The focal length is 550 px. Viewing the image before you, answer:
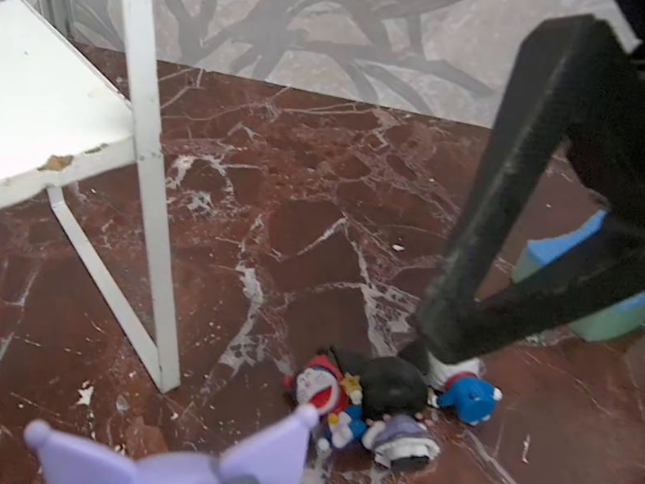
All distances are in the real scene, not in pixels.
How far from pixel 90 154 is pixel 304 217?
0.849ft

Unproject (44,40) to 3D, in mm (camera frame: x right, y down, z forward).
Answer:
(-151, -104, 271)

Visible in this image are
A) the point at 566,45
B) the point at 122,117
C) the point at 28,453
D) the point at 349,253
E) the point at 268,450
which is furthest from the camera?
the point at 349,253

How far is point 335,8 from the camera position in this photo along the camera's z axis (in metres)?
0.629

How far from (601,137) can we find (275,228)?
303 millimetres

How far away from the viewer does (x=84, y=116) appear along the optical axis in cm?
21.6

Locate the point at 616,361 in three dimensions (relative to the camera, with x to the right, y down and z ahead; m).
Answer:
(0.164, 0.064, 0.380)

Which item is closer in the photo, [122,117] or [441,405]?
[122,117]

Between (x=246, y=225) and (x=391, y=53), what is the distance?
0.307 metres

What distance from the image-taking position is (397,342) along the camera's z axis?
0.369 m

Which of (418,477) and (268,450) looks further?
(418,477)

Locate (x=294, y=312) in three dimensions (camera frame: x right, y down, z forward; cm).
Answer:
(-2.2, 4.3, 37.5)

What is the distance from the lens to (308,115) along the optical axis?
564 millimetres

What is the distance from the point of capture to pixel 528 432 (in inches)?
13.22

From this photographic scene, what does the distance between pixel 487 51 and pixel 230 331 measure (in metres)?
0.414

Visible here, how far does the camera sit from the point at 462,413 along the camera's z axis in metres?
0.322

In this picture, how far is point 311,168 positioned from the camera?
500mm

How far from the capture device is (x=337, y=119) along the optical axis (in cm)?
56.5

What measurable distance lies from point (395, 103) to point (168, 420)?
0.472 metres

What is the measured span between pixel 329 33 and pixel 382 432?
0.470 m

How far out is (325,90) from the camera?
2.253 feet

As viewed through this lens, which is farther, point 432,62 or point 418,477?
point 432,62

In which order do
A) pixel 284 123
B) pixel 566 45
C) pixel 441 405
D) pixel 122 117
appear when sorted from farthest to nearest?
pixel 284 123
pixel 441 405
pixel 122 117
pixel 566 45
